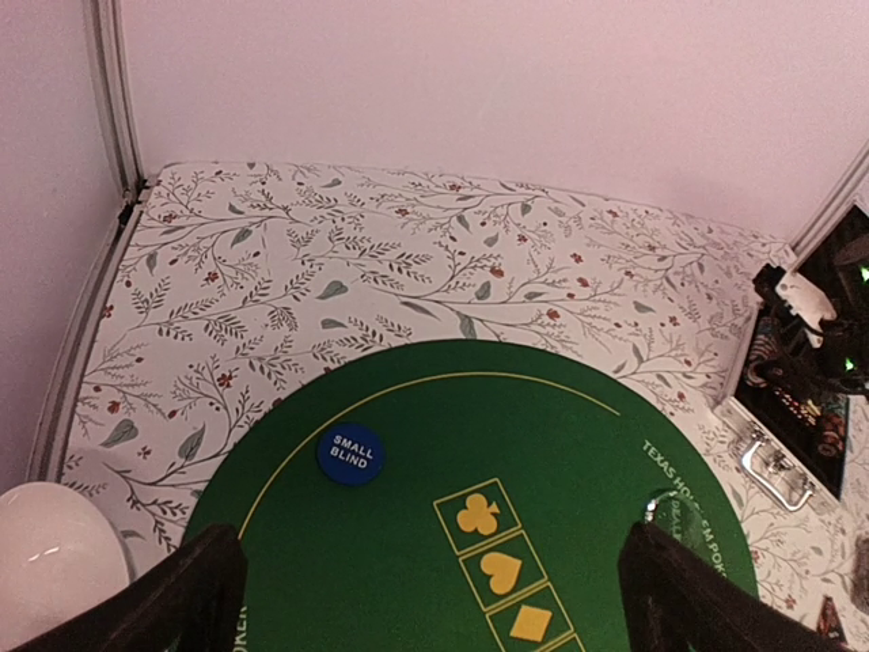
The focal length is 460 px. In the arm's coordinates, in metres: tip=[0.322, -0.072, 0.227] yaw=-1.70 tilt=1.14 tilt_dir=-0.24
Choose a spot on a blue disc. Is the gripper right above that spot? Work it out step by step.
Blue disc: pixel (350, 454)
Spot straight below the gripper: (357, 608)
Gap right in the image ~ -0.011 m
Gap up in the image ~ 0.110 m
Image right, in the arm's axes = (cos(yaw), sin(yaw)) = (cos(-1.70), sin(-1.70)) = (-0.129, -0.992)
Image up, in the arm's axes = (-sin(yaw), cos(yaw)) = (0.992, -0.129)
Move = gap right * image right + gap up * image up = -0.011 * (-0.129, -0.992) + 0.110 * (0.992, -0.129) = (0.111, -0.003) m
Goal = tip + move = (0.322, -0.072) + (0.111, -0.003) = (0.433, -0.075) m
Distance to move = sqrt(0.111**2 + (-0.003)**2) = 0.111 m
Lined up (within 0.02 m)? 0.111 >= 0.02, so no
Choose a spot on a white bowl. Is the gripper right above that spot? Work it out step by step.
White bowl: pixel (61, 550)
Spot straight below the gripper: (357, 608)
Gap right in the image ~ -0.199 m
Gap up in the image ~ -0.003 m
Image right, in the arm's axes = (cos(yaw), sin(yaw)) = (cos(-1.70), sin(-1.70)) = (-0.129, -0.992)
Image up, in the arm's axes = (-sin(yaw), cos(yaw)) = (0.992, -0.129)
Move = gap right * image right + gap up * image up = -0.199 * (-0.129, -0.992) + (-0.003) * (0.992, -0.129) = (0.023, 0.198) m
Goal = tip + move = (0.322, -0.072) + (0.023, 0.198) = (0.345, 0.126) m
Distance to move = sqrt(0.023**2 + 0.198**2) = 0.199 m
Lined up (within 0.02 m)? 0.199 >= 0.02, so no
